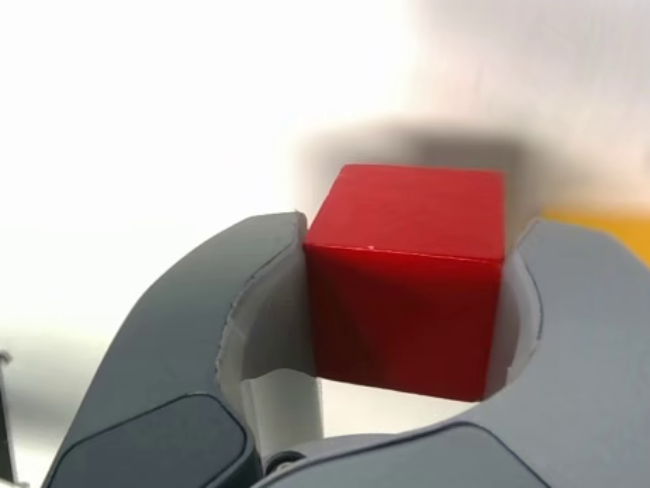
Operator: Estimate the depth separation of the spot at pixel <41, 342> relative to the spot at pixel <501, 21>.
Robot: ~4.8 in
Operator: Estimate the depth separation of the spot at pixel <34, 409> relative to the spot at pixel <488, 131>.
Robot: ~5.4 in
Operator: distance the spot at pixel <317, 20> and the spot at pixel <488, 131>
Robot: ~2.7 in
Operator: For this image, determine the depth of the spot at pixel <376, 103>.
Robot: ~7.5 in
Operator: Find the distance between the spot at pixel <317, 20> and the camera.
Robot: ~7.1 in
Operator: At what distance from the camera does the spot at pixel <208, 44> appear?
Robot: ~7.6 in
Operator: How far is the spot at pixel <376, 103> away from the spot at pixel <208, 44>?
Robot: ~2.4 in
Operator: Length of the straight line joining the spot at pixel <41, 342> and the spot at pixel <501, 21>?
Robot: ~10.6 in
